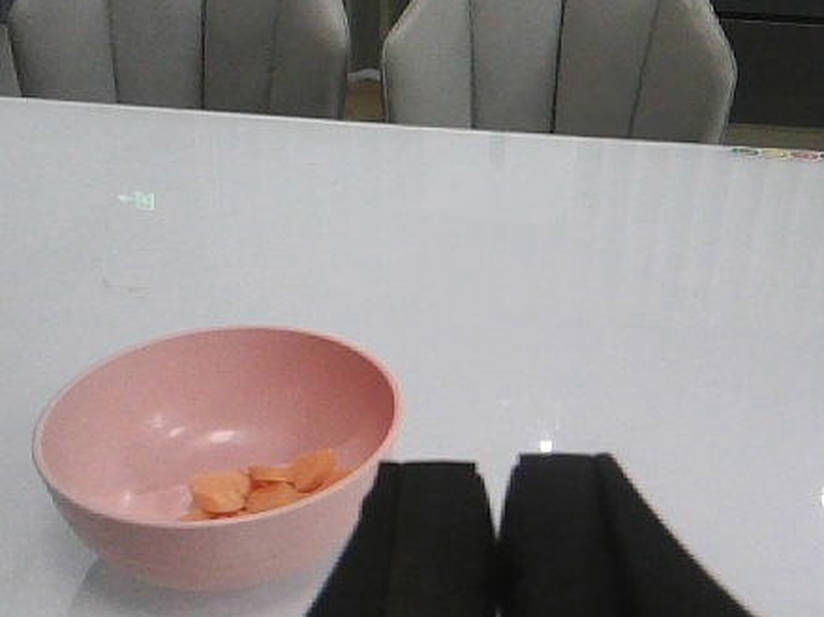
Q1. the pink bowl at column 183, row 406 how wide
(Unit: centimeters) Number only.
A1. 12.2

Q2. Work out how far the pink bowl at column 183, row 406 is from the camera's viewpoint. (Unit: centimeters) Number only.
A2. 41.1

